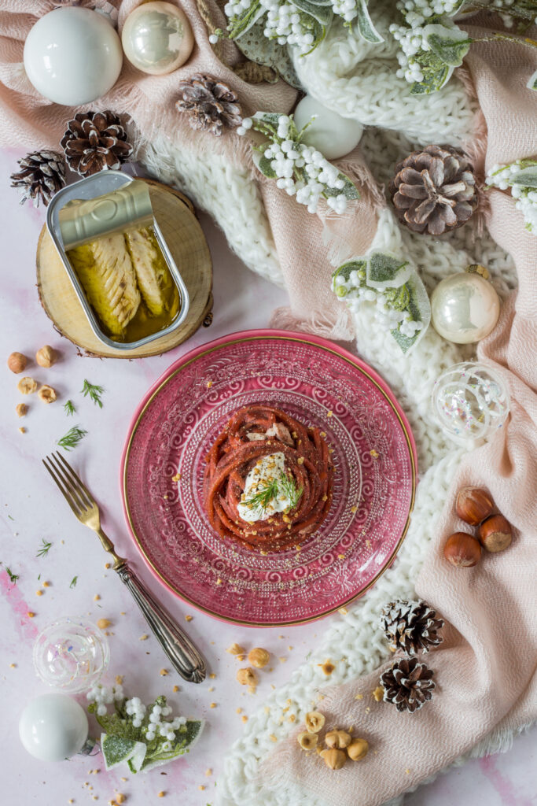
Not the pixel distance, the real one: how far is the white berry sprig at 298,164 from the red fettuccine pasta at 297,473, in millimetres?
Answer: 197 mm
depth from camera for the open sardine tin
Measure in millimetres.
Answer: 608 mm
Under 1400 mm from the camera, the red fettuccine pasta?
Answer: Yes
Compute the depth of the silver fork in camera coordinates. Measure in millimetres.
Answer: 677 mm
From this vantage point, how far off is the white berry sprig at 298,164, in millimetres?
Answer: 618 mm
